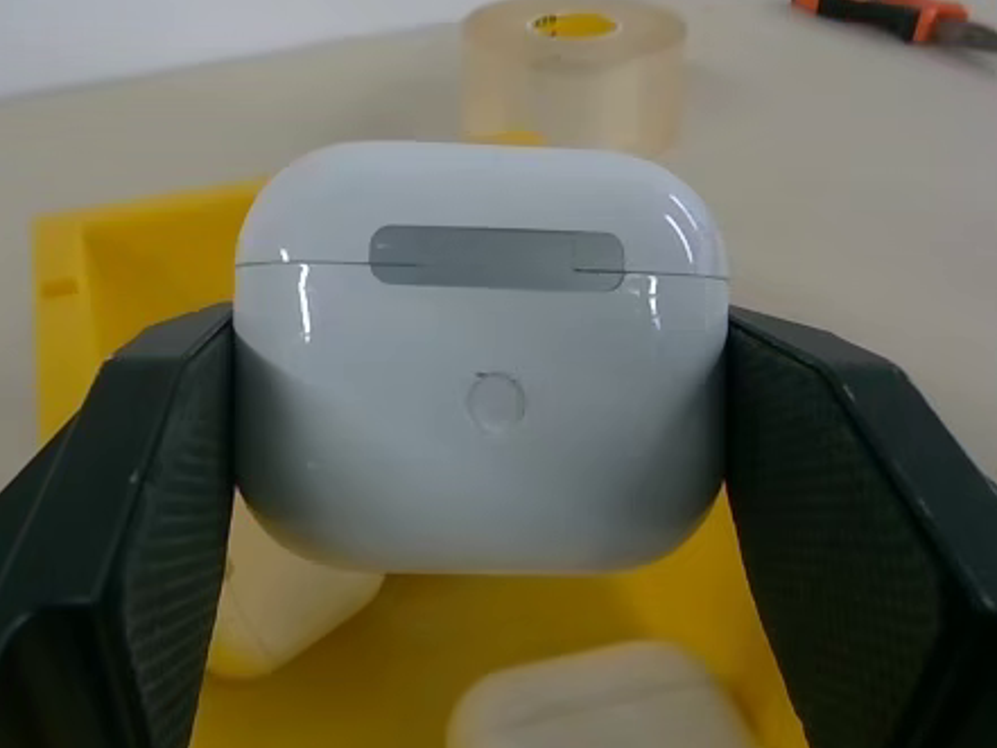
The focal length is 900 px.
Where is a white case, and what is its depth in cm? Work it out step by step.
Pixel: (482, 389)
Endpoints: (238, 357), (717, 357)
Size in the image = 717 - 238 = 479 px
Real size ≈ 4.8 cm
Depth = focal length × real size / size in the image = 900 × 4.8 / 479 = 9.0 cm
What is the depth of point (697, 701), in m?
0.17
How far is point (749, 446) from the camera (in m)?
0.09
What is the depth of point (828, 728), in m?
0.07
